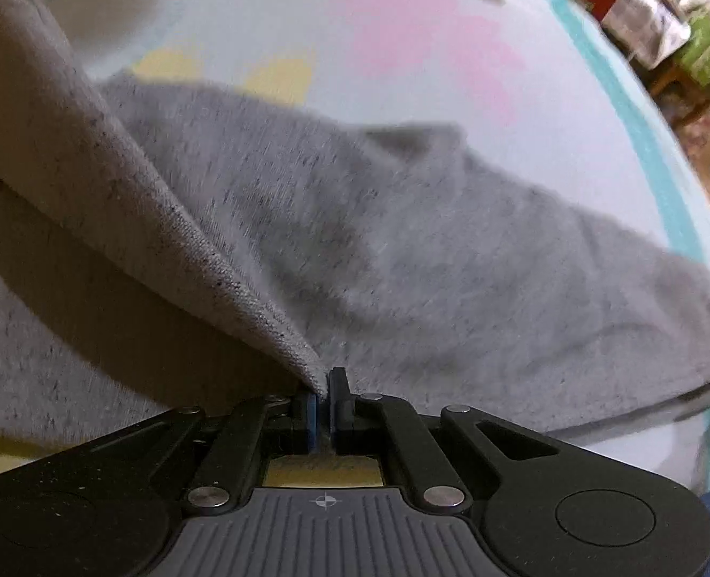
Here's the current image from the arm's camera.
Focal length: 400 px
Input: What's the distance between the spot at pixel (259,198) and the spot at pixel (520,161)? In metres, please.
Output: 0.20 m
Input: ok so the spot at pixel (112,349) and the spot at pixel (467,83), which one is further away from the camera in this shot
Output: The spot at pixel (467,83)
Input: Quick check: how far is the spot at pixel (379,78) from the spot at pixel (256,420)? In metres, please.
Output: 0.25 m
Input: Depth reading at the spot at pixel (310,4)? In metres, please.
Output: 0.29 m
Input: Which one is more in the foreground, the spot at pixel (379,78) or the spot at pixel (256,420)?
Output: The spot at pixel (256,420)
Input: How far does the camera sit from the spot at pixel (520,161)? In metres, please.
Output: 0.27 m
